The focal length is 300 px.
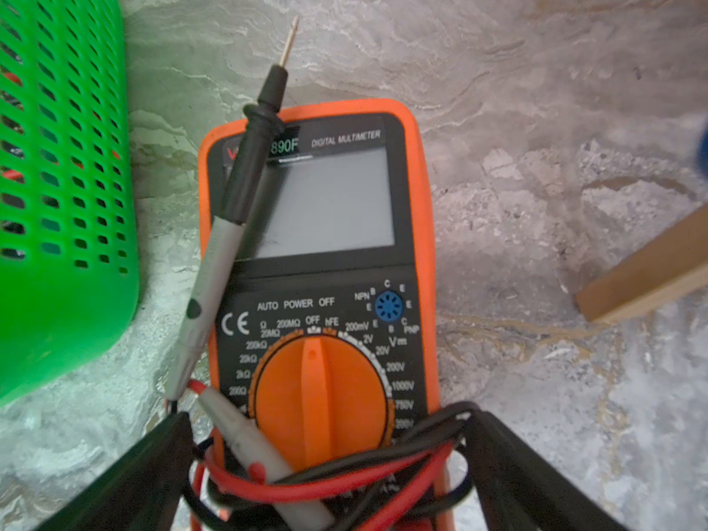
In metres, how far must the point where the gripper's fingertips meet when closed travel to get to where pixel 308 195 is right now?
0.071

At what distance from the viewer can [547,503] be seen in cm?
6.9

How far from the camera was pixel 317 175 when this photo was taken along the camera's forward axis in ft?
0.316

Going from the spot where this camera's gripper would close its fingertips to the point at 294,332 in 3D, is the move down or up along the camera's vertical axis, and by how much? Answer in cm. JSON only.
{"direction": "up", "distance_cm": 3.0}

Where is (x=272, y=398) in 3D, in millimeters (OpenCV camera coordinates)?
(-26, 38, 90)

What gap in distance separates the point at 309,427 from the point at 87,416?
14.2 centimetres

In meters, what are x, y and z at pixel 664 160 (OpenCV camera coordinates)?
(0.129, -0.041, 0.135)

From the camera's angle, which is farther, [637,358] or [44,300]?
[637,358]

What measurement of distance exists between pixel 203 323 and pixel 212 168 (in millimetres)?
49

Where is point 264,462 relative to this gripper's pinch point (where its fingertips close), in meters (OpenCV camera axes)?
(-0.019, 0.003, -0.011)

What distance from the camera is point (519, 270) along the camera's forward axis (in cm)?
13.4

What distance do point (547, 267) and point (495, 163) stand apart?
48mm

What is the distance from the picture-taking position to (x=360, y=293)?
9.1 centimetres

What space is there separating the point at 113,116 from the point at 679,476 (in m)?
0.278

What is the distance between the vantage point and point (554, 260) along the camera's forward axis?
13.4cm

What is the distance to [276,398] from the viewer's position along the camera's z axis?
0.090 metres

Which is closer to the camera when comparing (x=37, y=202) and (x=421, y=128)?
(x=37, y=202)

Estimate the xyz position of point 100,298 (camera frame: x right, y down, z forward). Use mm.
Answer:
(-104, 13, 114)

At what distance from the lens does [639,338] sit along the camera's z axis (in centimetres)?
12.9

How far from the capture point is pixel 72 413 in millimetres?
145

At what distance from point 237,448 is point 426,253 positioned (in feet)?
0.256

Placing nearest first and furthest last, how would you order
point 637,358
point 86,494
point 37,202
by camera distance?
point 86,494 → point 37,202 → point 637,358

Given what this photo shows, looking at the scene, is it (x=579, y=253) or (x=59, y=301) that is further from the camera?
(x=579, y=253)

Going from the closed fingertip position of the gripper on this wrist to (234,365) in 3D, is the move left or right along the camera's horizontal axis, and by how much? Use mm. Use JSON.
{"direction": "left", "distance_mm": 31}

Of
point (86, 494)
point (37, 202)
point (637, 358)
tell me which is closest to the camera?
point (86, 494)

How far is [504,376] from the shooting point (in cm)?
13.1

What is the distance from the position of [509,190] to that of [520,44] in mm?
65
